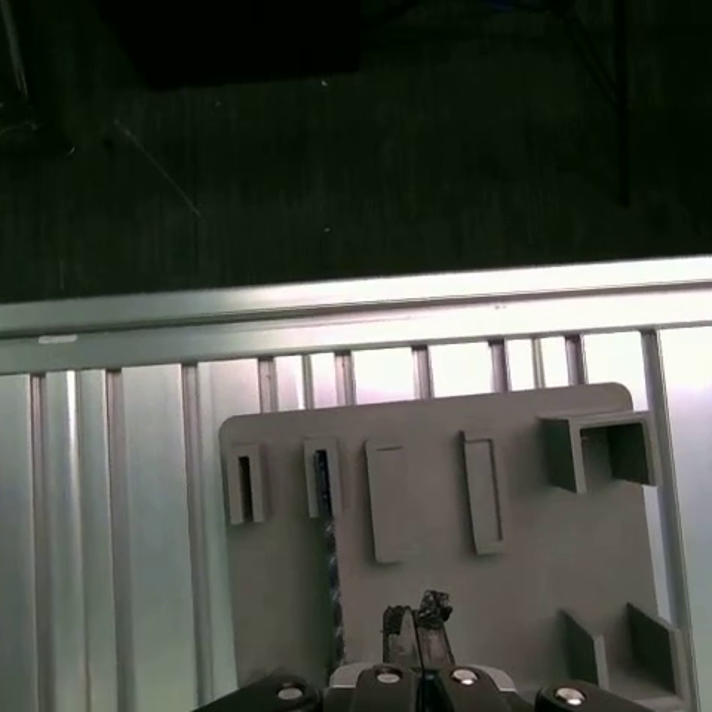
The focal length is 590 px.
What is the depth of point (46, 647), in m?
0.292
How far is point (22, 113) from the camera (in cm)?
114.4
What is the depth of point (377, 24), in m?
1.161
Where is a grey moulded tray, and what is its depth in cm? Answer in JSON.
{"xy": [499, 500], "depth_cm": 27.8}
